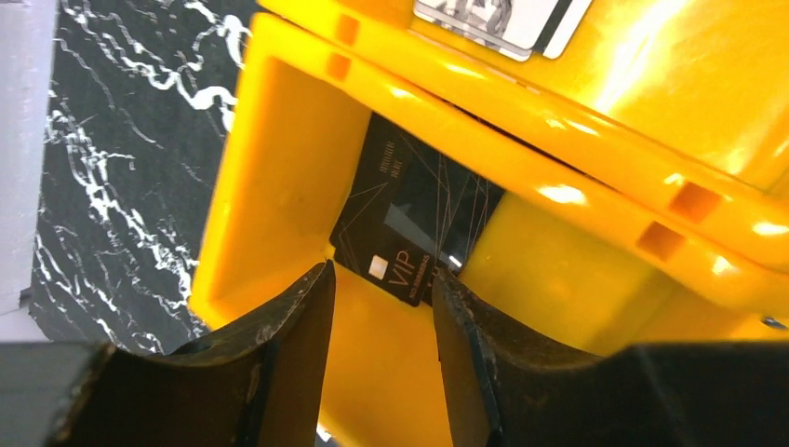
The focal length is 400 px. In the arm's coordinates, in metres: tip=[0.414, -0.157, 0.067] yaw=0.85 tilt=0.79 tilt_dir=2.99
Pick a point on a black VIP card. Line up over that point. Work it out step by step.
Black VIP card: pixel (409, 219)
Spot straight below the gripper: (431, 243)
Error right in the image: about -0.011 m
Error up in the image: about 0.011 m
Image right, in the arm's axes = (cos(yaw), sin(yaw)) = (cos(0.85), sin(0.85)) = (0.660, 0.751)
Image up, in the arm's axes = (-sin(yaw), cos(yaw)) = (-0.751, 0.660)
Move = error right * image right + error up * image up = -0.011 * (0.660, 0.751) + 0.011 * (-0.751, 0.660) = (-0.016, -0.001) m
Goal = tip + move = (0.414, -0.157) + (-0.016, -0.001) = (0.398, -0.158) m
Length of the move = sqrt((-0.016)^2 + (-0.001)^2) = 0.016 m
Lined up before the move (within 0.02 m)? 0.016 < 0.02, so yes
